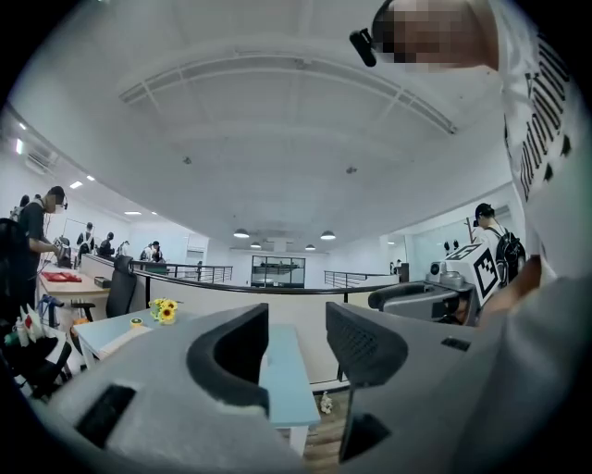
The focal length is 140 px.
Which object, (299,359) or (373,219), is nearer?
(299,359)

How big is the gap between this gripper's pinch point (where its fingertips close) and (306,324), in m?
1.13

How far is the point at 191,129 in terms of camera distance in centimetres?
193.5

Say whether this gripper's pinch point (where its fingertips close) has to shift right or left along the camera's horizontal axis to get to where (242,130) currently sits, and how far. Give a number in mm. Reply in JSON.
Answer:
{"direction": "left", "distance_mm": 1014}

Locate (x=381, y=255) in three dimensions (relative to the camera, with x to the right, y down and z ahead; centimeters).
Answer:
(279.5, 67.6, 406.0)

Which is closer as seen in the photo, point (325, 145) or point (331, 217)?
point (325, 145)

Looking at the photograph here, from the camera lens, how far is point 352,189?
3786 millimetres

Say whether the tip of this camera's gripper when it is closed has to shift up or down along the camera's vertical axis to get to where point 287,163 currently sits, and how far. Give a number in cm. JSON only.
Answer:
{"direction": "up", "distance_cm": 172.8}

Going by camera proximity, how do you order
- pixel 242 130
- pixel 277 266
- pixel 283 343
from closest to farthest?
1. pixel 283 343
2. pixel 242 130
3. pixel 277 266

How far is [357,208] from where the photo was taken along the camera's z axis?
14.842 feet

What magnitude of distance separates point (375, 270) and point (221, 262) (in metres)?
6.97

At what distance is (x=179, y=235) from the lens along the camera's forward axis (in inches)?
202.70

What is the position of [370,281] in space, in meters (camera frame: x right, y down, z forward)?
(1.687, 1.072, 2.810)

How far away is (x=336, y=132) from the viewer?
7.382 ft

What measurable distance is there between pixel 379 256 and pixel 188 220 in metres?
6.12

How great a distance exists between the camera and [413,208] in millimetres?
2508

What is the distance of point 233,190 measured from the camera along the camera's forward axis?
3.93 meters

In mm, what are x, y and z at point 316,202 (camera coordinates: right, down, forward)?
(711, -1056, 4487)

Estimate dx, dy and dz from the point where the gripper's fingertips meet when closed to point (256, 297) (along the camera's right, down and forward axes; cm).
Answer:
(-31.2, 44.8, 91.1)

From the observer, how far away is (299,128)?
2.22 m

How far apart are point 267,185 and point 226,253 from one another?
513.8 cm

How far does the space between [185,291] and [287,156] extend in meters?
3.05

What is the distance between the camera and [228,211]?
508.4cm

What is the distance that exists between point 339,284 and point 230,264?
5854 mm

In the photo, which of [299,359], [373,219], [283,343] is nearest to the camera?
[299,359]

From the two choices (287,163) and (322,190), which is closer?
(287,163)

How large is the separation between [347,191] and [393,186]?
4.270ft
